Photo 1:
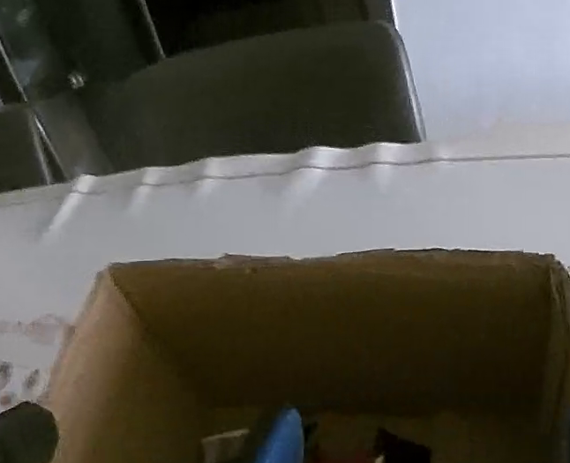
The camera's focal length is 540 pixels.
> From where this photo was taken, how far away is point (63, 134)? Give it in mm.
About 1843 mm from the camera.
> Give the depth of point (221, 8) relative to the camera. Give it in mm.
About 1517 mm.
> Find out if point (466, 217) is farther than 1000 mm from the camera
No.
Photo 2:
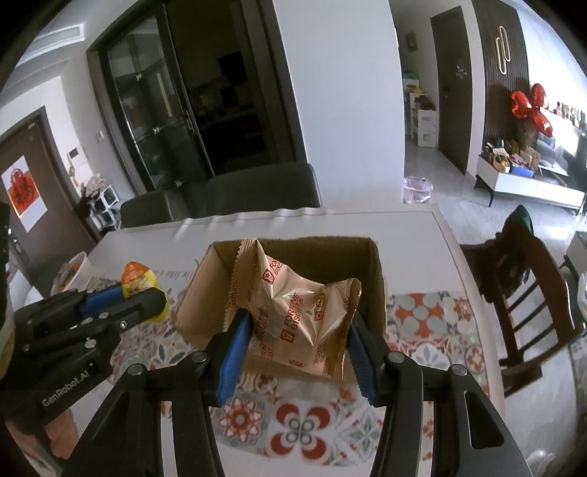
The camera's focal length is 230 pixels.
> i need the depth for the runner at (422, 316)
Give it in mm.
Roughly 325 mm from the viewpoint.
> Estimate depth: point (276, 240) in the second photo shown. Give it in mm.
That's 296 mm.
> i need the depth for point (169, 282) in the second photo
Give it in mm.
It's 502 mm away.
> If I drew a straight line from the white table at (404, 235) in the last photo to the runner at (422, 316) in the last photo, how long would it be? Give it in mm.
~207 mm
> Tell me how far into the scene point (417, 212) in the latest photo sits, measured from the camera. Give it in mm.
I'd say 521 mm.
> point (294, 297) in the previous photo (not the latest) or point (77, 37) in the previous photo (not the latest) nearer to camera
Point (294, 297) in the previous photo (not the latest), I think.
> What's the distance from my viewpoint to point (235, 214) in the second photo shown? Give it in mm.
I'd say 665 mm.
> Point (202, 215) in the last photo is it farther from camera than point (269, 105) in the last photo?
Yes.
